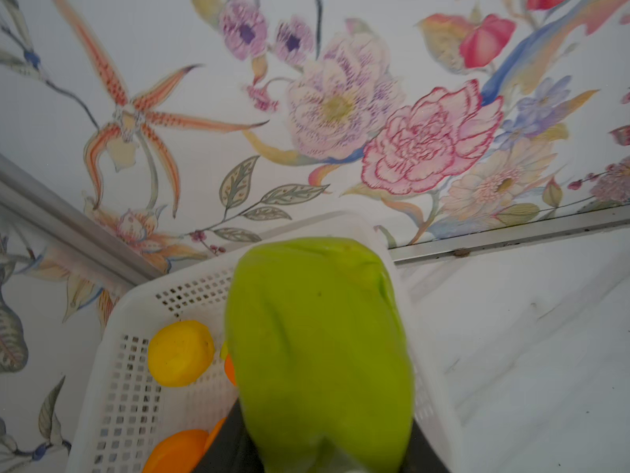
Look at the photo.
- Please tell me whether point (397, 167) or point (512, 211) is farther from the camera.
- Point (512, 211)
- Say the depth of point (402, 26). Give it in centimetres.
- ~21.4 cm
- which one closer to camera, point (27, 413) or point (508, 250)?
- Point (27, 413)
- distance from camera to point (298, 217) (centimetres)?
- ~37.5 cm
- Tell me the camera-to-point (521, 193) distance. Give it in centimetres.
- ~36.8 cm
